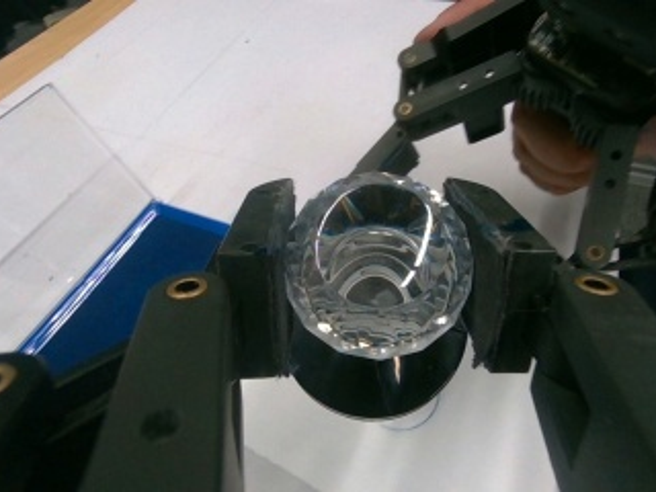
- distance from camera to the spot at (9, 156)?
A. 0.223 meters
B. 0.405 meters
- A. 0.223 meters
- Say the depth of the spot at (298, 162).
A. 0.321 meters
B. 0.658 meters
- A. 0.321 meters
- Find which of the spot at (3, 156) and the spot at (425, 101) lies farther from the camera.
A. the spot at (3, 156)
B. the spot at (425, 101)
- A. the spot at (3, 156)
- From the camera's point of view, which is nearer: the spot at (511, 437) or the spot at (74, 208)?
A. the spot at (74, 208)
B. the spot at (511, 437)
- B. the spot at (511, 437)
